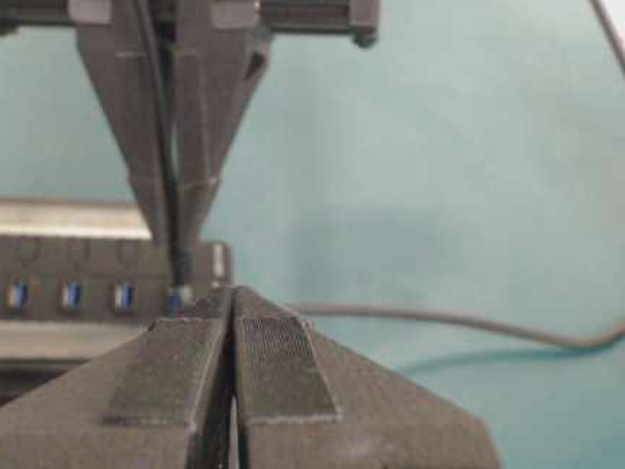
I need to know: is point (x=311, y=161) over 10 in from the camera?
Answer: Yes
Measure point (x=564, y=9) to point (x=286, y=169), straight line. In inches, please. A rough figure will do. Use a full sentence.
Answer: The distance from point (x=564, y=9) to point (x=286, y=169) is 11 in.
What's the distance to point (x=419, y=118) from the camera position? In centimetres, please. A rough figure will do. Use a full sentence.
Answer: In this image, the depth of point (x=419, y=118) is roughly 56 cm.
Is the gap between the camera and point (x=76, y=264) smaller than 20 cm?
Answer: No
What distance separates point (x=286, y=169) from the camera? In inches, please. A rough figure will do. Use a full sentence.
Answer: Point (x=286, y=169) sits 20 in from the camera.
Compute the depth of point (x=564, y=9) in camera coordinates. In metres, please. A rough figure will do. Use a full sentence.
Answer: The depth of point (x=564, y=9) is 0.66 m.
